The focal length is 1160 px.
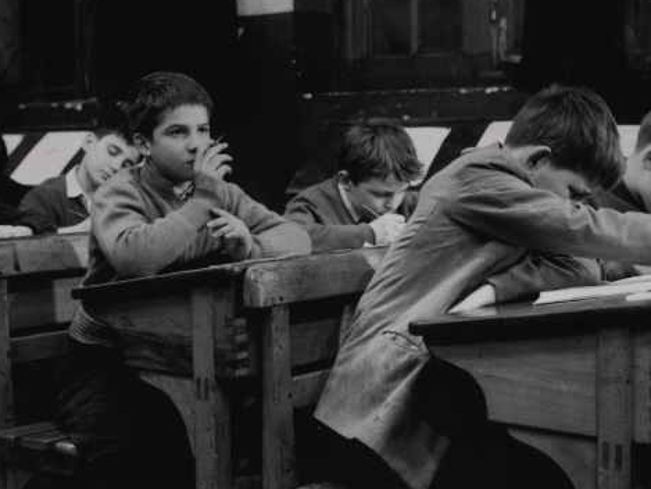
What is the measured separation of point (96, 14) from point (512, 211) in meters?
3.60

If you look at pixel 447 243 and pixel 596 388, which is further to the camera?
pixel 447 243

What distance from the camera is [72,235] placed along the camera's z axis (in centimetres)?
334

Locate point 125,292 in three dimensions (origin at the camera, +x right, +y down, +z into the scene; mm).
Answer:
(-469, 112, 2702)

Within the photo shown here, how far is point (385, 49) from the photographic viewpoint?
16.8ft

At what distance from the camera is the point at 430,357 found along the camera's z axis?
2354 millimetres

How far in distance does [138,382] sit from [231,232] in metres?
0.46

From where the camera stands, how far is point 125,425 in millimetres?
2908

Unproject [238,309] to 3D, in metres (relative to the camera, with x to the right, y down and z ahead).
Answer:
(-0.19, 0.14, 2.57)

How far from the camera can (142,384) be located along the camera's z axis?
2981mm

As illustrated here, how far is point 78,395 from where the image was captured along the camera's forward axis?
9.68 ft

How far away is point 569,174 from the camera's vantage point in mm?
2553

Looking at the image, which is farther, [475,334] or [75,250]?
[75,250]

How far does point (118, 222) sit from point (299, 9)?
8.14ft

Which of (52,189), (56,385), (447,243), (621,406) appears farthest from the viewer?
(52,189)

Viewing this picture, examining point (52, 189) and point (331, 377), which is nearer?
point (331, 377)

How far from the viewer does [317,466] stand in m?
2.76

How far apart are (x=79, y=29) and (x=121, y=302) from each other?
3.43 meters

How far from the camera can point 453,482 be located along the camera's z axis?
2.43 m

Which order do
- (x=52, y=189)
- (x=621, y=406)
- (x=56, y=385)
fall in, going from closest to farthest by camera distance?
1. (x=621, y=406)
2. (x=56, y=385)
3. (x=52, y=189)

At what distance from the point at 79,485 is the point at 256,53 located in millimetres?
2420

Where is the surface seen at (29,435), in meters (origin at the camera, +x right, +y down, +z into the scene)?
(-0.78, 0.50, 3.01)

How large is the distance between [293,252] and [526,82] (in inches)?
58.5
